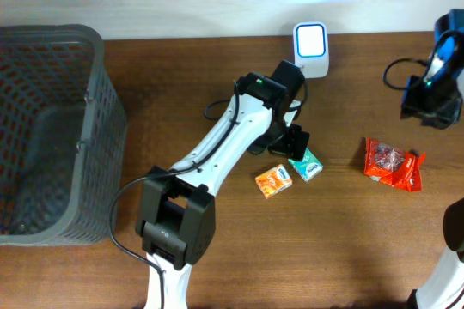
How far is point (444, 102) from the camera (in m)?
0.659
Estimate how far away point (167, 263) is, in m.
0.548
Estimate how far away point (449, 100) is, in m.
0.652
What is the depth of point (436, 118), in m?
0.702
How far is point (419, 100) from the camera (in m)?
0.702
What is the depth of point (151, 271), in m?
0.580
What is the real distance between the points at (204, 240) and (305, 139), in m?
0.345
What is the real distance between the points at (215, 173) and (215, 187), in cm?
1.8
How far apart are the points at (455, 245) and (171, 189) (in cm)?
38.8
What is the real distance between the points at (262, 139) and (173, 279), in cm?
30.1
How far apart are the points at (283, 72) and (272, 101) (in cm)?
11.6
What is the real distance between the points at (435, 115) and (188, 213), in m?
0.467
